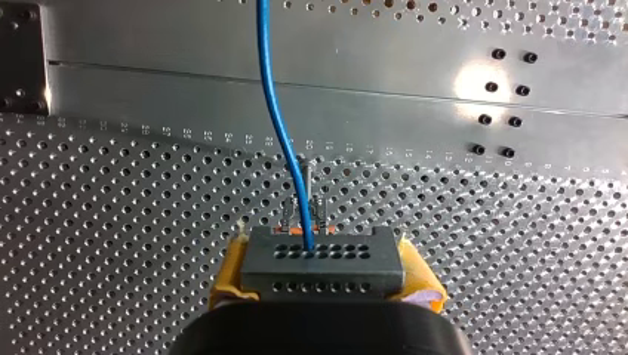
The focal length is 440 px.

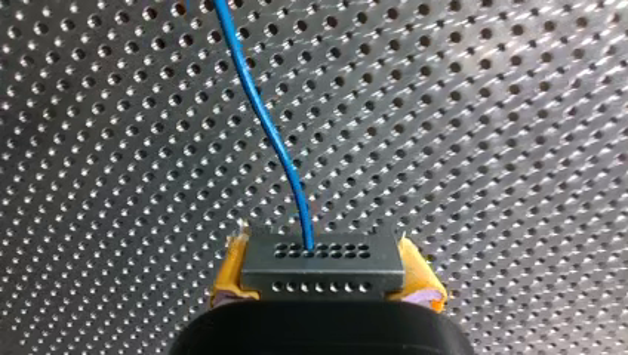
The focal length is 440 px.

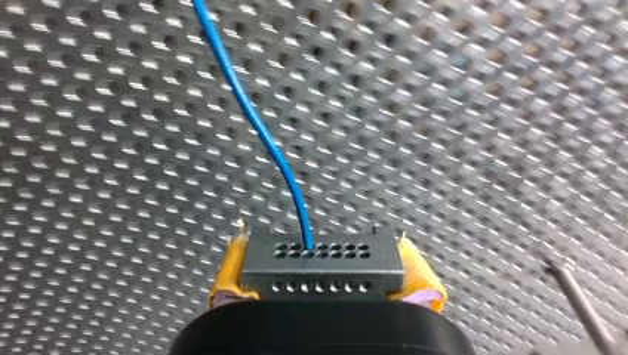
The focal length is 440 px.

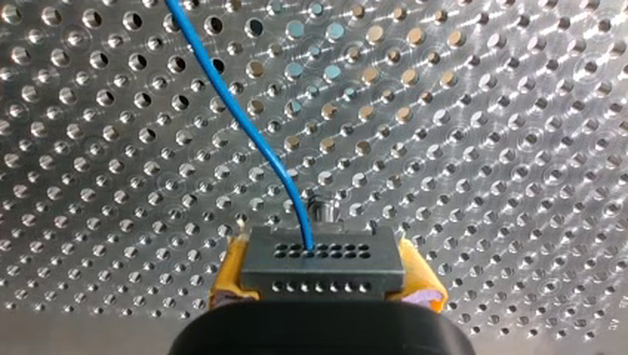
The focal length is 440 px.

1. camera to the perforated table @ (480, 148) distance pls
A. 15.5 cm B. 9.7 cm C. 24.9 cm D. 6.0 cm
C
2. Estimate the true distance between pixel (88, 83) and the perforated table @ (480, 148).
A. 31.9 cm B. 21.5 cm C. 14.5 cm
B
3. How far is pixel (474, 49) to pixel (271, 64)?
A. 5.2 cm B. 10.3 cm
B
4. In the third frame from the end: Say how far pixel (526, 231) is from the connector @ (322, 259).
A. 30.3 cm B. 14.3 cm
A
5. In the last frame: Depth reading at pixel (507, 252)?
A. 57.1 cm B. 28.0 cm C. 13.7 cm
B
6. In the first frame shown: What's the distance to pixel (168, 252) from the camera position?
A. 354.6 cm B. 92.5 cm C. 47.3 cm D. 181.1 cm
C
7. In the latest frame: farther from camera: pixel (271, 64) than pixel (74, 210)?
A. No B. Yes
A
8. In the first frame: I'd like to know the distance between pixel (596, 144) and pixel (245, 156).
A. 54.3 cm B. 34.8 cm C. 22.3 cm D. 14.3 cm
B
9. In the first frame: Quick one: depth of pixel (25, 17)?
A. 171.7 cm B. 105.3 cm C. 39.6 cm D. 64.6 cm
C
